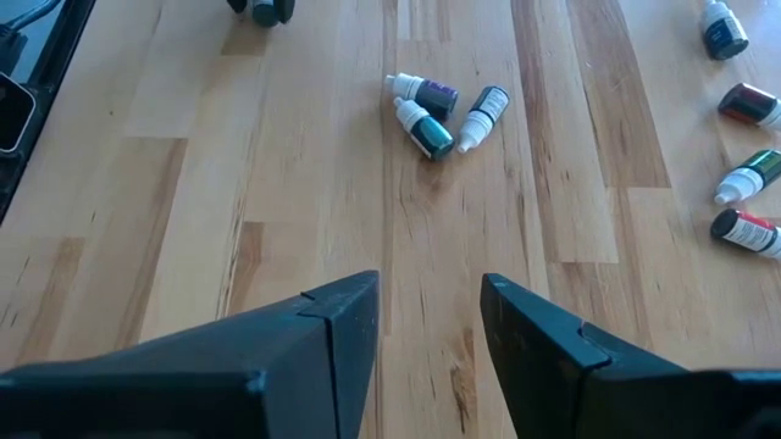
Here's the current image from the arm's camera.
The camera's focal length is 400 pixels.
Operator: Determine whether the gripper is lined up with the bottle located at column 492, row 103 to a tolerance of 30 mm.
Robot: No.
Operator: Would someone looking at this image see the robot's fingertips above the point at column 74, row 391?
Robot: Yes.
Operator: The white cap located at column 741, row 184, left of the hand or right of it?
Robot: Right.
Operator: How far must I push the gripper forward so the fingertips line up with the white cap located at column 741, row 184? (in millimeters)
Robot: ~131 mm.
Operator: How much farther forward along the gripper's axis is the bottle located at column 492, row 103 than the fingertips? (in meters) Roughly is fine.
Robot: ~0.16 m.
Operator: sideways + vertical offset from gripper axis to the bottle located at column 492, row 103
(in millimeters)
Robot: Right: 48 mm; up: 37 mm.
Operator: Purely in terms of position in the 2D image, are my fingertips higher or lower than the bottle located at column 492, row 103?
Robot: Lower.
